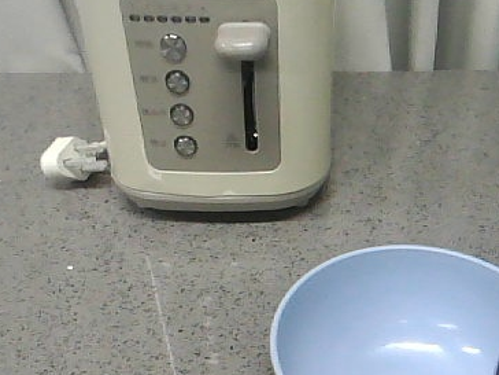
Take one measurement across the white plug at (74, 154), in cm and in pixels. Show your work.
Real span: about 3.0 cm
Opposite edges: (74, 136), (74, 179)
Apparent span = 179 - 136 = 43 px
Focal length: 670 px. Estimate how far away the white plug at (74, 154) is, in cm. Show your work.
Depth = focal length * real span / apparent span = 670 * 3.0 / 43 = 46.7 cm
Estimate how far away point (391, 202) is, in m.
0.480
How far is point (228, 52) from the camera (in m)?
0.357
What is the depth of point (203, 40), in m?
0.370
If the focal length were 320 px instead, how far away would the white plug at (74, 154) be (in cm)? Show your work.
Depth = focal length * real span / apparent span = 320 * 3.0 / 43 = 22.3 cm
